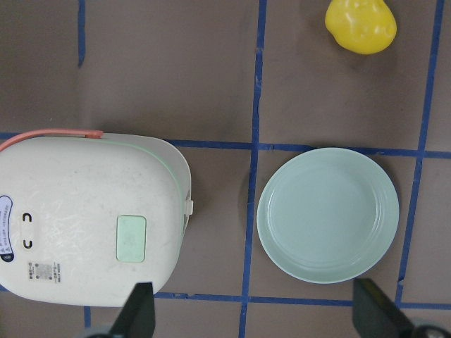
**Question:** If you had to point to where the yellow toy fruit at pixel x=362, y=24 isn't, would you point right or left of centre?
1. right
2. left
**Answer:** 2. left

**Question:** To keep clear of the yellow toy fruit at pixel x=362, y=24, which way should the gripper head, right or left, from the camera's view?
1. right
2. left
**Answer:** 2. left

